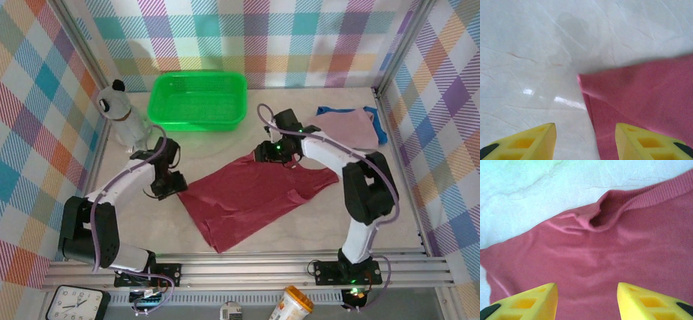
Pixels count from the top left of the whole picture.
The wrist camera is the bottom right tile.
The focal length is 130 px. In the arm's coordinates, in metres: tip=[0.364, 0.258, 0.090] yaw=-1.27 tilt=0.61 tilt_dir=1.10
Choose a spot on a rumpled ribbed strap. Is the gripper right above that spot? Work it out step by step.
Rumpled ribbed strap: pixel (663, 192)
Going straight down, the gripper lands at: (614, 266)
Offset right in the image ~ 0.052 m
Offset up in the image ~ 0.079 m
Image right, in the arm's axes = (cos(yaw), sin(yaw)) = (cos(-1.27), sin(-1.27)) = (0.296, -0.955)
Image up, in the arm's axes = (-sin(yaw), cos(yaw)) = (0.955, 0.296)
Move = offset right * image right + offset up * image up = 0.052 * (0.296, -0.955) + 0.079 * (0.955, 0.296) = (0.091, -0.026) m
Target = tip + move = (0.364, 0.258) + (0.091, -0.026) = (0.455, 0.232) m
Distance to move = sqrt(0.091**2 + (-0.026)**2) = 0.095 m
Lined up (within 0.02 m)? 0.095 >= 0.02, so no
